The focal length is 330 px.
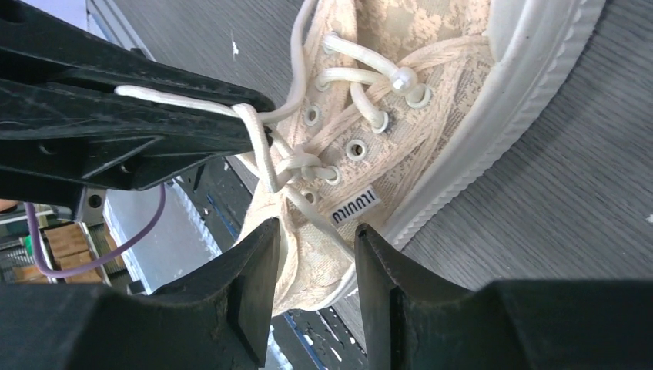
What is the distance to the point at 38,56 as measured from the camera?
0.099 metres

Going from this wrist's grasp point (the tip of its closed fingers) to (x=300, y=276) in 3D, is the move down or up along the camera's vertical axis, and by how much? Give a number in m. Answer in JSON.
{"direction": "down", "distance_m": 0.026}

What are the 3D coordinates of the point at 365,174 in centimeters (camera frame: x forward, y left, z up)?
(13.5, -1.7, 0.6)

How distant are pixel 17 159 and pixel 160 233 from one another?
44.0 centimetres

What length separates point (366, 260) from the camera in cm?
11.5

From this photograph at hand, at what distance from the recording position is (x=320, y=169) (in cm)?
14.2

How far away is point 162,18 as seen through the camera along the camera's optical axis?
1.164 feet

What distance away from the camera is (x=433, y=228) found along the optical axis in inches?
7.10

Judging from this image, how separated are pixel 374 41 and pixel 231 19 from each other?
0.570 feet

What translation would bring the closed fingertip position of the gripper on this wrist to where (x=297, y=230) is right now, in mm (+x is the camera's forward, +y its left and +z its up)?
(6, 8, -1)

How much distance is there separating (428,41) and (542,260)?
0.347ft

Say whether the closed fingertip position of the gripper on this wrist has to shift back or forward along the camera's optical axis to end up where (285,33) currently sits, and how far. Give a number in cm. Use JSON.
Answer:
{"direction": "forward", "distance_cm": 7.8}

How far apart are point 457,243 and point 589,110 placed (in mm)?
81

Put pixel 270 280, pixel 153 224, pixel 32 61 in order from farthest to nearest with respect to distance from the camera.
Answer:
pixel 153 224
pixel 270 280
pixel 32 61

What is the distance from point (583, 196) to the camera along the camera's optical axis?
0.424 ft

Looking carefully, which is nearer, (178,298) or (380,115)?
(178,298)

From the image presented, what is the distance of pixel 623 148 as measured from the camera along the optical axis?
0.118m

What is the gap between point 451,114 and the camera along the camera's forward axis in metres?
0.114

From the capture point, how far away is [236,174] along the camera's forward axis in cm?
31.8

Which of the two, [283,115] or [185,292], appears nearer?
[185,292]

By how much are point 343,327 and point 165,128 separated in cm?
20.5

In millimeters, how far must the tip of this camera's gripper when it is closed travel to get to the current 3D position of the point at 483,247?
84

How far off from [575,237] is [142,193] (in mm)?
576

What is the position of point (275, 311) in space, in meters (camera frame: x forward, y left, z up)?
(0.185, 0.026, -0.068)

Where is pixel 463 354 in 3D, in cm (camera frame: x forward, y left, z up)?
(4.7, -2.0, -2.3)

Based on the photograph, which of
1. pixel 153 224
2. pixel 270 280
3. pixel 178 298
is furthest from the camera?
pixel 153 224

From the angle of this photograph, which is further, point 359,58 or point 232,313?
point 359,58
